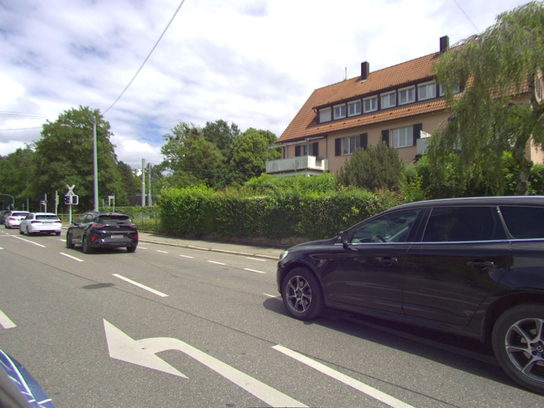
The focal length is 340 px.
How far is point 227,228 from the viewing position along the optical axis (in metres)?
16.3

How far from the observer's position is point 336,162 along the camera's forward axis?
24.8 meters

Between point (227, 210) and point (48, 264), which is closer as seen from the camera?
point (48, 264)

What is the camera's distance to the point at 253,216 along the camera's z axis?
14.8 metres

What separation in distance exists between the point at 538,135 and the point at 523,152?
2.82 feet

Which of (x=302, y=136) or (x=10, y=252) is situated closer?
(x=10, y=252)

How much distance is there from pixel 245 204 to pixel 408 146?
468 inches

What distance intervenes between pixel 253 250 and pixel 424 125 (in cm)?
1394

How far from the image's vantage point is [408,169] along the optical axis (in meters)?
17.1

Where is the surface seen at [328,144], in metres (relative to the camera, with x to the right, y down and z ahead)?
(4.23, -4.35, 25.27)

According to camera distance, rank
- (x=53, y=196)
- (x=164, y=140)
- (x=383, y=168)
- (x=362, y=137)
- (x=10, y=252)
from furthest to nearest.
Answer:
(x=164, y=140) → (x=53, y=196) → (x=362, y=137) → (x=383, y=168) → (x=10, y=252)

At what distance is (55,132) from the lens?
5153cm

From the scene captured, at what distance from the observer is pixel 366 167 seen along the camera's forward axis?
16125 millimetres

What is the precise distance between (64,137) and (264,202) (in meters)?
49.4

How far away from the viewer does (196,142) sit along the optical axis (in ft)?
188

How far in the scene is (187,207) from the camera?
59.9 ft

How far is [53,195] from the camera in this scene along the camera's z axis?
5247cm

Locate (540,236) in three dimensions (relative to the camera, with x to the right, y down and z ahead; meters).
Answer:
(2.27, 0.27, 2.78)

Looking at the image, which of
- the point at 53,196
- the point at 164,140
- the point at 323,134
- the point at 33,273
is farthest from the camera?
the point at 164,140

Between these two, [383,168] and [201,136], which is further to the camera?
[201,136]

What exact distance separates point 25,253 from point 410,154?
19882 mm

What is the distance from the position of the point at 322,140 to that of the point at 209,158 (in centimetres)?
3807

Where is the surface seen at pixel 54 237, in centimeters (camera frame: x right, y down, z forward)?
(-1263, 191, 2030)
